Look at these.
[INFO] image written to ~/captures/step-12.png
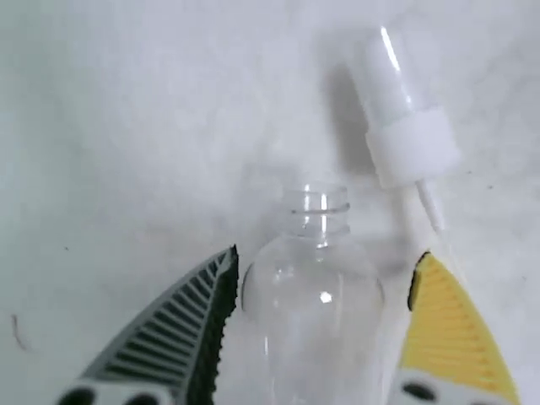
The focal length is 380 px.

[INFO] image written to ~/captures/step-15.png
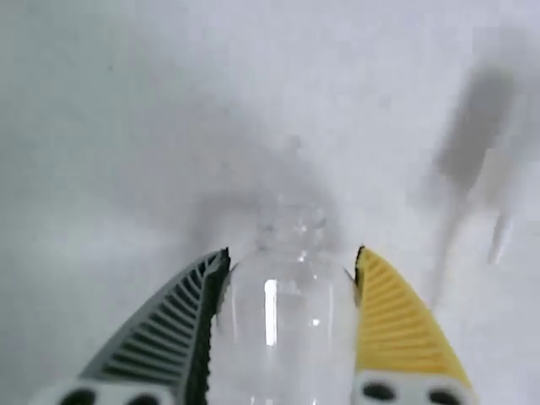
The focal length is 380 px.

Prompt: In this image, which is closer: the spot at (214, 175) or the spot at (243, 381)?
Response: The spot at (243, 381)

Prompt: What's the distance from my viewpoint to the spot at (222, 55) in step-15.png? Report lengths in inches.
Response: 4.6 inches

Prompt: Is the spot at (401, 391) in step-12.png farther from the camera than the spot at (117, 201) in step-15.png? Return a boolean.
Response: False

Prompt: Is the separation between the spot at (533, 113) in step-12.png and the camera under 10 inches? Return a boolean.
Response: True

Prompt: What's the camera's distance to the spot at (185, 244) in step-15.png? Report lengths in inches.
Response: 5.3 inches

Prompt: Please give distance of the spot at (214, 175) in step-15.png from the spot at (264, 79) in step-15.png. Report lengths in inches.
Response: 1.4 inches

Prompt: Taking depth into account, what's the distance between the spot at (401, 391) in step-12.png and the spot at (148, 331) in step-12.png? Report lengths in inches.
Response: 2.2 inches

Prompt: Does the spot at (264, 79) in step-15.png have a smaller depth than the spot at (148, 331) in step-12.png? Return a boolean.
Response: False

